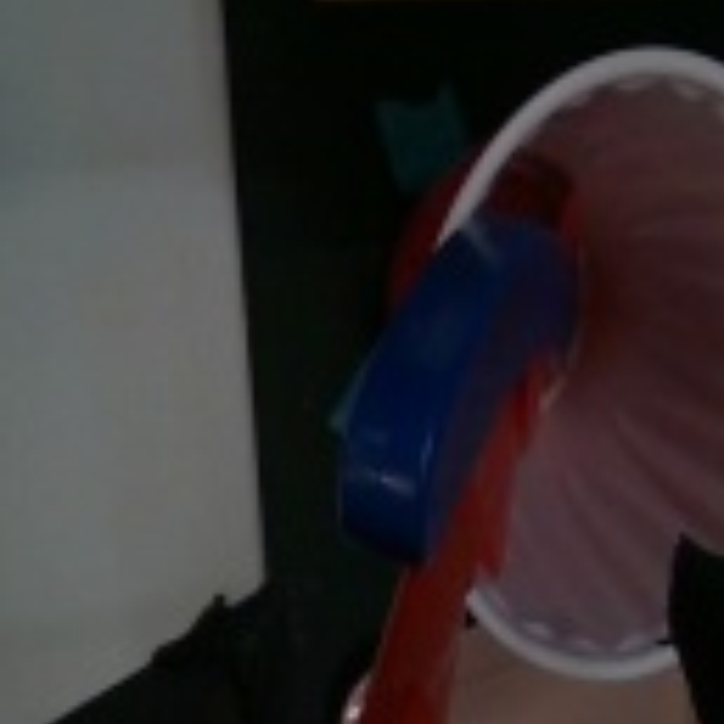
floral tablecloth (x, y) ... Not visible.
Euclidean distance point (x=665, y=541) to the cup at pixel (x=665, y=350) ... 4.7cm.
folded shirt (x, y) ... Can't see any folded shirt.
